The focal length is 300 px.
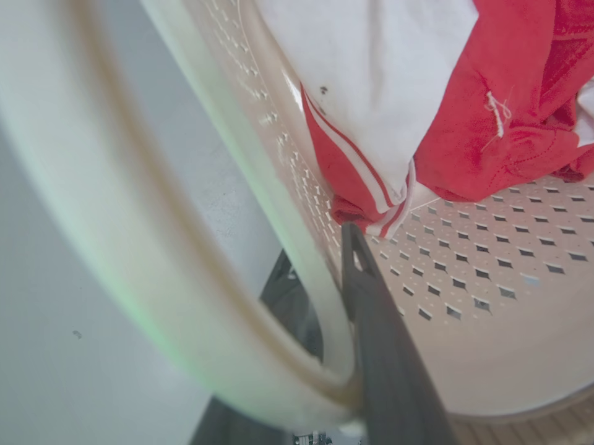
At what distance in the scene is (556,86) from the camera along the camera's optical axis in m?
0.150

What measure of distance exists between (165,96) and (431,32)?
31.3cm

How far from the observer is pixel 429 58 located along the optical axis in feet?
0.435

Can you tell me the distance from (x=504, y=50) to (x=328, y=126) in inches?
3.72

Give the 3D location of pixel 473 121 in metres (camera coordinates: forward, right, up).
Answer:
(0.152, 0.094, 0.054)

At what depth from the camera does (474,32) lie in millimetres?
125

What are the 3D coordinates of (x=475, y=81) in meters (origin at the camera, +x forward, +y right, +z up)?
(0.137, 0.087, 0.069)

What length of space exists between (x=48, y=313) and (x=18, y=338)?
0.203 feet

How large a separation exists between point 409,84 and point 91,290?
19.17 inches

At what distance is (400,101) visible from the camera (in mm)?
146

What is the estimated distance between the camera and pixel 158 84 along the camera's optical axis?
14.00 inches

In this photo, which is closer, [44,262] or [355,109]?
[355,109]

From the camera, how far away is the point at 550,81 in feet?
0.493

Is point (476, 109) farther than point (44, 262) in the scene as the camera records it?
No

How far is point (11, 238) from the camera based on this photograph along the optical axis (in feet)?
1.404

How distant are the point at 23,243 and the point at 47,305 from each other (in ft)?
0.301

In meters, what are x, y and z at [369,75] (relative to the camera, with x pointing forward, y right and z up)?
(0.146, 0.036, 0.073)

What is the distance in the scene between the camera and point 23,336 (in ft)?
1.515

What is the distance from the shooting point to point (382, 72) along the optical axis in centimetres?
14.2

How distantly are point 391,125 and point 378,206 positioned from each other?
5.3 centimetres

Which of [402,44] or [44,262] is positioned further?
[44,262]
